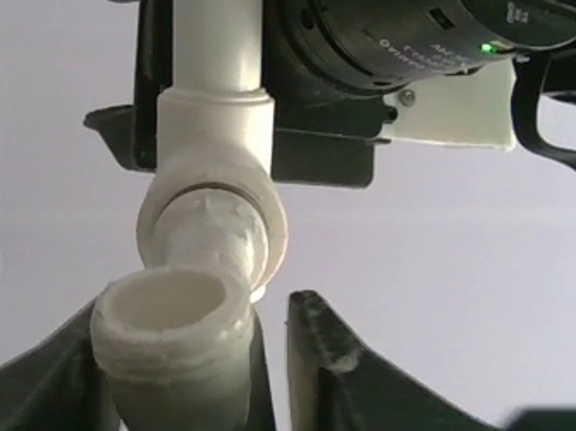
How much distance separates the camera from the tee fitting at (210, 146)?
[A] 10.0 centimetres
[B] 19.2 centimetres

B

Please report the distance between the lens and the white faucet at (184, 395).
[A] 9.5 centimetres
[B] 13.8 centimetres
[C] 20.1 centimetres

A

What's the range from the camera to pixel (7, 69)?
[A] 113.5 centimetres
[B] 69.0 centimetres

B

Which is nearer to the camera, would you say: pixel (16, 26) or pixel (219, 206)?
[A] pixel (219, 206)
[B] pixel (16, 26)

A

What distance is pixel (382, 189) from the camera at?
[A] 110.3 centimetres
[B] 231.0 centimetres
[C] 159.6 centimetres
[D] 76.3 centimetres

D

